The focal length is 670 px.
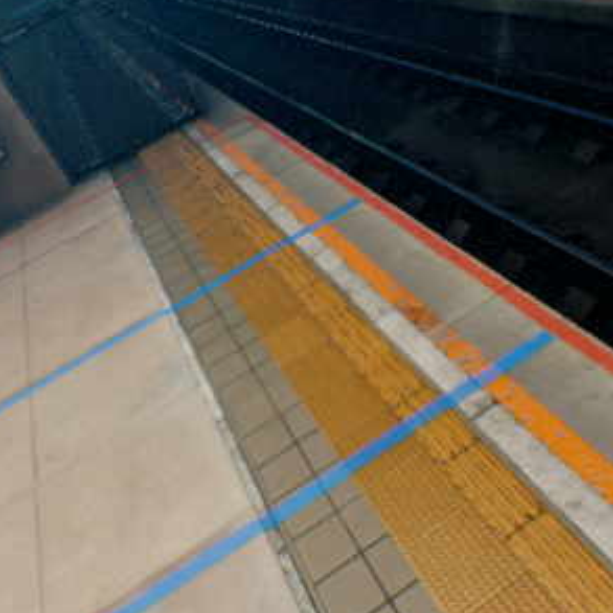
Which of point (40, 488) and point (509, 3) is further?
point (509, 3)

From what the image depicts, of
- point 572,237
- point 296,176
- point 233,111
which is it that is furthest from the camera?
point 233,111

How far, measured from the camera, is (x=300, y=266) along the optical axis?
6677mm

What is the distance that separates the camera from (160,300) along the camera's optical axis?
23.6 ft

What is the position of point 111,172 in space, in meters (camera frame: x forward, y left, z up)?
(11.03, 3.25, 2.29)

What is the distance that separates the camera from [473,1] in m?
11.3

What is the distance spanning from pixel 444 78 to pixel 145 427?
8233mm

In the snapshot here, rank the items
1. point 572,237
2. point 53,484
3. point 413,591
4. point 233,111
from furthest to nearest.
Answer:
point 233,111 > point 572,237 > point 53,484 > point 413,591

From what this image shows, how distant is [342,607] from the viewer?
3932mm

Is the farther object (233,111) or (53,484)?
(233,111)

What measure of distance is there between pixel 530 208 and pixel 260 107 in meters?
8.12

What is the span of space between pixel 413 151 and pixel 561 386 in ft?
21.4

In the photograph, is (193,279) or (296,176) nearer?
(193,279)

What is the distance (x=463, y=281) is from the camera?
5.60 m

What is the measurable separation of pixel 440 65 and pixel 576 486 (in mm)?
10805

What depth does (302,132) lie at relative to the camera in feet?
40.0

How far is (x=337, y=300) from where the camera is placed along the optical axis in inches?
237

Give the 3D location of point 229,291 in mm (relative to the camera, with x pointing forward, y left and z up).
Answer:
(6846, 787, 191)

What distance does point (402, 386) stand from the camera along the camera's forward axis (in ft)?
16.3

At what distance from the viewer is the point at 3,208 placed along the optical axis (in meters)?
10.7

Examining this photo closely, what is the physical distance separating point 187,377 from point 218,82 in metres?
12.7

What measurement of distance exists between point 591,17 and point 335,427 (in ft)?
24.7

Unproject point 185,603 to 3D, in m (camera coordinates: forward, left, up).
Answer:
(4.31, 0.74, -1.77)
